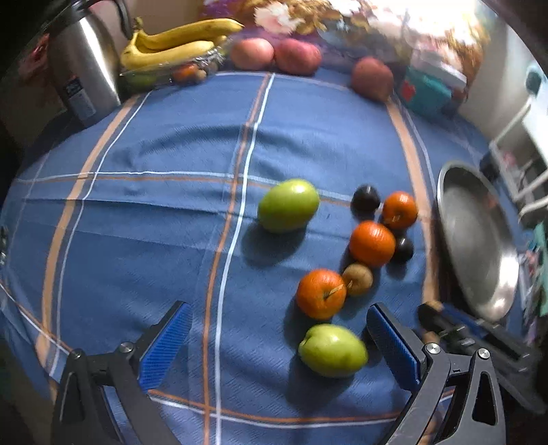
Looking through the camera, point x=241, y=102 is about 9 inches away.
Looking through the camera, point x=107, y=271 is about 6 inches away.
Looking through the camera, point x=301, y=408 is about 5 inches away.
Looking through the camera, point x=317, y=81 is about 11 inches away.
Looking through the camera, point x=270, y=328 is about 6 inches away.
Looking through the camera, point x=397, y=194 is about 7 inches away.
